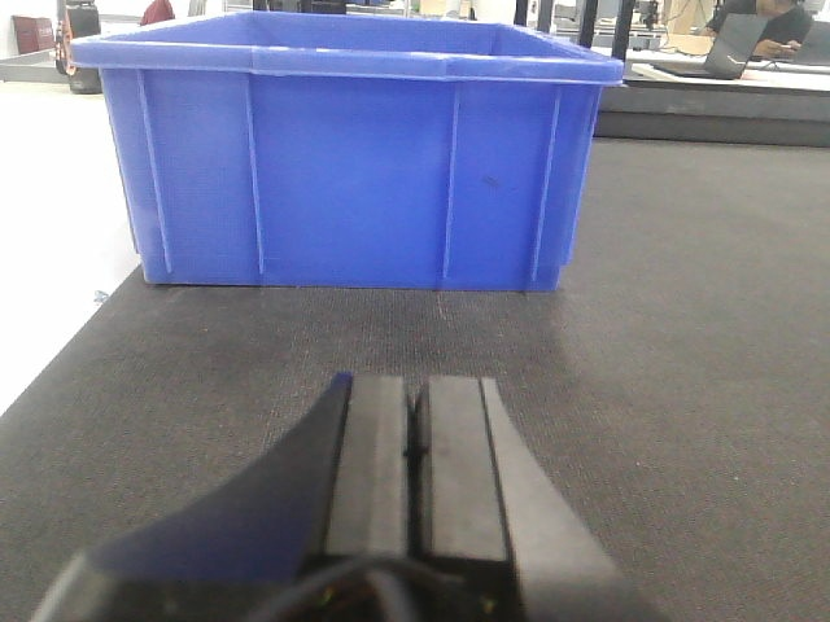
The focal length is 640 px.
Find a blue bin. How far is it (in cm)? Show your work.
Position in the image: (301, 149)
Endpoints: (117, 145), (588, 155)
Apparent span = sqrt((588 - 117)^2 + (155 - 145)^2) = 471 px
True span ≈ 31.9 cm
Distance from the camera = focal length * true span / apparent span = 640 * 31.9 / 471 = 43.3 cm
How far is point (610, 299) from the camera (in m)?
0.48
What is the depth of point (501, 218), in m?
0.47
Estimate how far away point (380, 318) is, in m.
0.44
